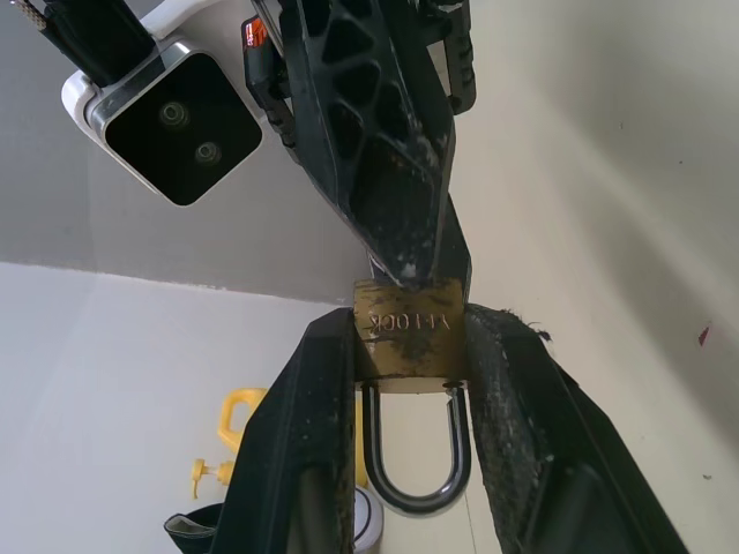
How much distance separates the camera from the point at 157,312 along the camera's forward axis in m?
0.83

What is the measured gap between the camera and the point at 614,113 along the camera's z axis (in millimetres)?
235

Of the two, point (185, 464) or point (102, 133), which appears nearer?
point (102, 133)

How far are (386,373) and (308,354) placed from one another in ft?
0.06

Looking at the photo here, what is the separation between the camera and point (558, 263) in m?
0.27

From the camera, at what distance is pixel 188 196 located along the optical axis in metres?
0.15

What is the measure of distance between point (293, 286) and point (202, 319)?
0.18 m

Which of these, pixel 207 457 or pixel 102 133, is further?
pixel 207 457

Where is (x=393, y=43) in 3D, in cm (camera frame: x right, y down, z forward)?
(0.4, -3.9, 7.4)

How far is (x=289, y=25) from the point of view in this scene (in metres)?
0.09

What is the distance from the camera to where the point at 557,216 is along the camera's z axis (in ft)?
0.90

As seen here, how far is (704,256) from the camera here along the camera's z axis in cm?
17.2

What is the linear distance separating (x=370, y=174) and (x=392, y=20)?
0.086ft

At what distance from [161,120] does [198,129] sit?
12mm

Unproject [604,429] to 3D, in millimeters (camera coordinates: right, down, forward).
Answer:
(33, 21, 63)

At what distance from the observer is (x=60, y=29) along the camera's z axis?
120mm

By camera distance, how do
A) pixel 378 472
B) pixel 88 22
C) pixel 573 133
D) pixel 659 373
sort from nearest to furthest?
pixel 378 472 → pixel 88 22 → pixel 659 373 → pixel 573 133

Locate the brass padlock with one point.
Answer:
(407,334)
